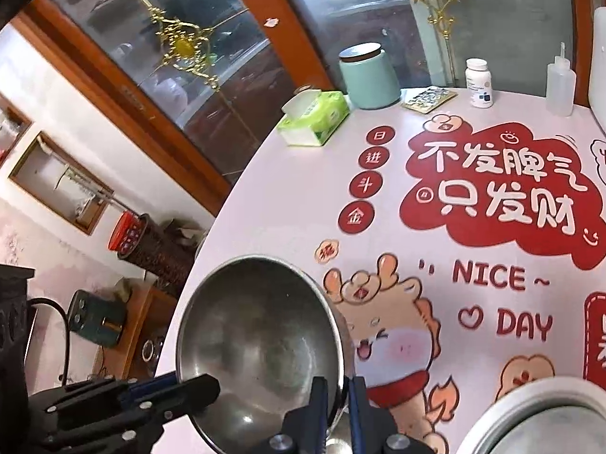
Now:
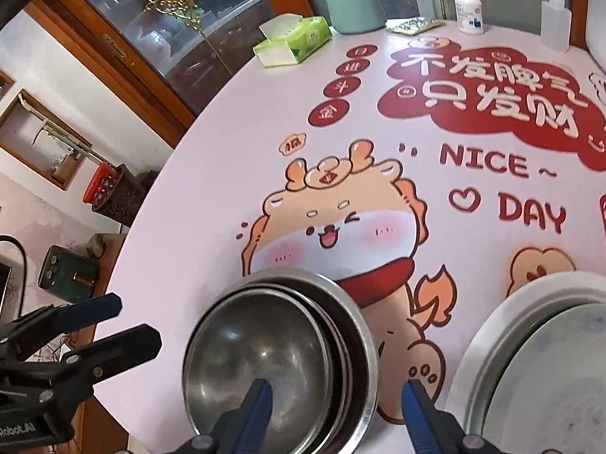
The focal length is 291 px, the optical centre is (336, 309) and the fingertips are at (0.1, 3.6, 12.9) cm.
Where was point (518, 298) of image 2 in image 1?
[504, 402]
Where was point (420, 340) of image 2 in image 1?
[431, 431]
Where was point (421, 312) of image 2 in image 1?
[433, 412]
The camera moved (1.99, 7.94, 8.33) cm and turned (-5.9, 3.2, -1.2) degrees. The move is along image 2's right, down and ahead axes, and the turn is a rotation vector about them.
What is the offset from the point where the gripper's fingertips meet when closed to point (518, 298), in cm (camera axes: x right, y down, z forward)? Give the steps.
In image 1: (504, 402)
Lens distortion: too large to triangulate
Estimated depth: about 17.8 cm
Right of the camera: about 12.9 cm
Down from the camera: about -0.8 cm
From the fingertips = (right, down, depth) - fingertips = (12.9, -0.8, 17.8) - (0.1, 3.6, 12.9) = (12.8, -4.4, 4.9) cm
Between the fingers? no
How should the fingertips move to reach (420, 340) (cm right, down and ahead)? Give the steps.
In image 1: (431, 431)
Lens distortion: too large to triangulate
Estimated depth: about 21.2 cm
Right of the camera: about 6.3 cm
Down from the camera: about 2.3 cm
From the fingertips = (right, down, depth) - fingertips = (6.3, 2.3, 21.2) - (0.1, 3.6, 12.9) = (6.2, -1.3, 8.3) cm
Between the fingers? no
